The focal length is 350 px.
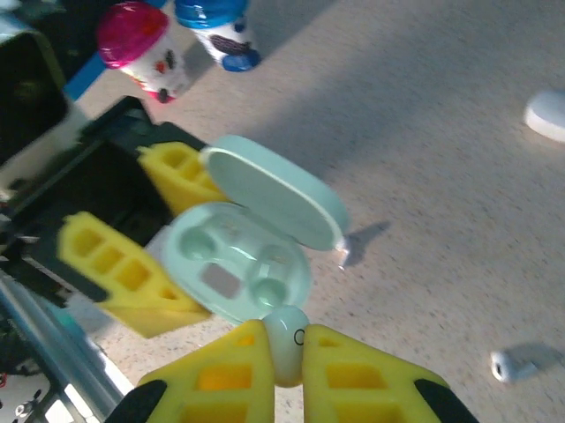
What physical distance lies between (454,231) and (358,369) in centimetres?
29.7

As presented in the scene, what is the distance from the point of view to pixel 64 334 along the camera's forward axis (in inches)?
15.82

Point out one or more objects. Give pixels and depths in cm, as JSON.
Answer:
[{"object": "open mint case", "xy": [237, 264], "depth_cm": 12.8}, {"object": "bench", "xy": [424, 176], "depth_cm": 35.8}]

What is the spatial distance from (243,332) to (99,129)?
13.4 cm

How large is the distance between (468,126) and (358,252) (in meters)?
0.18

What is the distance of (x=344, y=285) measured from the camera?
0.34 meters

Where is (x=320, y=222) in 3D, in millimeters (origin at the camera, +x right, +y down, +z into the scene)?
(13, 3, 117)

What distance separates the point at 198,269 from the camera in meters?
0.13

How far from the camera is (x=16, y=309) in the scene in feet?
1.42

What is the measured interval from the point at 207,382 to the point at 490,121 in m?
0.40

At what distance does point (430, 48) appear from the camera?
0.42 m

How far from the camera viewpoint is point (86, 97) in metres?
0.57

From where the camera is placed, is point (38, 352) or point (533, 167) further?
point (38, 352)

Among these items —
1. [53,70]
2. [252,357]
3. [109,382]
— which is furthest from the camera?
[109,382]

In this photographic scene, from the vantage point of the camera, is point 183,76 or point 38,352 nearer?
point 38,352

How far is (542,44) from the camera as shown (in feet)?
1.25

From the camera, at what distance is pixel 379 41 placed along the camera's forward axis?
0.45 metres

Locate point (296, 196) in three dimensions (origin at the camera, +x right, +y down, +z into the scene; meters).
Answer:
(0.004, -0.006, 0.116)
